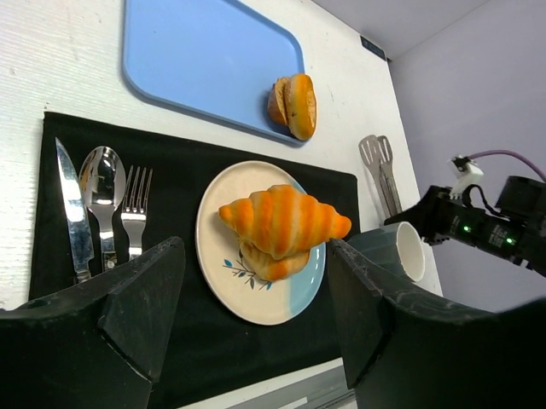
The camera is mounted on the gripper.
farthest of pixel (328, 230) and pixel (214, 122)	pixel (214, 122)
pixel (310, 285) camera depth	463 mm
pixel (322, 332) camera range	467 mm
